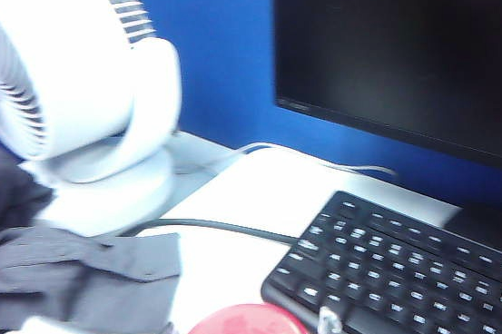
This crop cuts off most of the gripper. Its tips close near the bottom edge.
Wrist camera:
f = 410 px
The arm's lateral step to align the jaws with the white fan at (x=85, y=74) is nineteen centimetres to the left.
The fingertips would draw even with the white fan at (x=85, y=74) after a forward move of thirty-two centimetres.
The gripper's remaining advance to be level with the grey cloth at (x=107, y=284) is nineteen centimetres.
Right now, the dark cloth at (x=19, y=197) is forty-four centimetres from the gripper tips.
Measured at the fingertips, my distance to the dark monitor at (x=438, y=48) is twenty-six centimetres.
